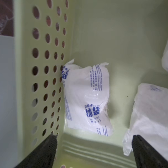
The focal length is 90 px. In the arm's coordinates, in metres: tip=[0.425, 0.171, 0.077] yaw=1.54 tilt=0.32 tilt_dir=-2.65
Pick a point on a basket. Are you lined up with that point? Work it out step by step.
Basket: at (47, 73)
Going straight down, the gripper lands at: (98, 122)
Error right in the picture ≈ -0.056 m
Error up in the picture ≈ 0.059 m
Picture right, in the arm's axes = (cos(yaw), sin(yaw)) = (cos(1.54), sin(1.54)) = (0.031, 1.000)
Picture up, in the arm's axes = (-sin(yaw), cos(yaw)) = (-1.000, 0.031)
Move = error right × picture right + error up × picture up = -0.056 × (0.031, 1.000) + 0.059 × (-1.000, 0.031) = (-0.061, -0.054) m
Goal = tip + move = (0.425, 0.171) + (-0.061, -0.054) = (0.364, 0.117) m
Distance to move = √((-0.061)² + (-0.054)²) = 0.081 m
Lined up (within 0.02 m)? 0.081 ≥ 0.02, so no
